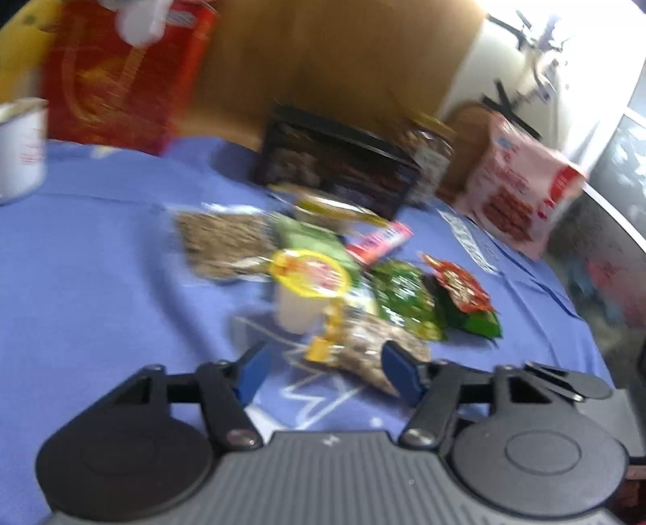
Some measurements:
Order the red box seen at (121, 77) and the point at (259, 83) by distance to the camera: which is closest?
the red box seen at (121, 77)
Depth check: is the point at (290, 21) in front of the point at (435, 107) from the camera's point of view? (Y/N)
Y
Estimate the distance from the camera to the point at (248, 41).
0.324 m
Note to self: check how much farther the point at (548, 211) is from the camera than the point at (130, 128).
0.189 m
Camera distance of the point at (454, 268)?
0.289 m
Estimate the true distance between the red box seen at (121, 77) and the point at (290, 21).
0.248 m
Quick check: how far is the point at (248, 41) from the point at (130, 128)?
0.214 m
